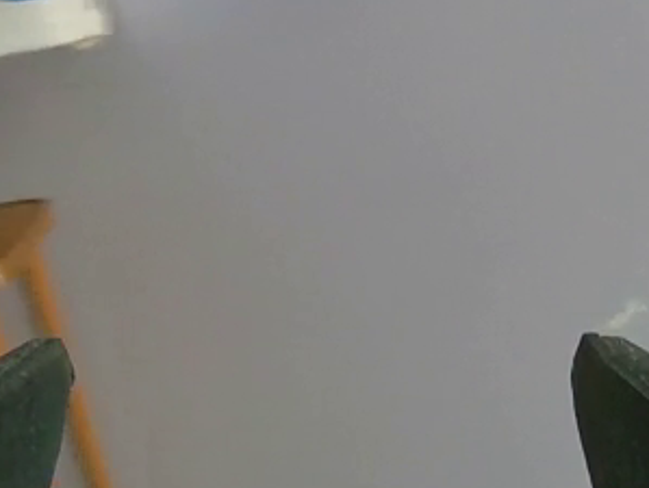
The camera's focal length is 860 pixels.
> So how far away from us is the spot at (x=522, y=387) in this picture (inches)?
~20.4 in
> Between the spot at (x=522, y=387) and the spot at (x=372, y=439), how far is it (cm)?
~9.8 cm
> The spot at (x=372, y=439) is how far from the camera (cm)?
~53.1 cm
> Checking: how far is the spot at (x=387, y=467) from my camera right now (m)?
~0.537 m
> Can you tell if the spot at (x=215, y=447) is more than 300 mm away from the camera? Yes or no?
Yes
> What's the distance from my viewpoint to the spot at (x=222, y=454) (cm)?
~53.6 cm
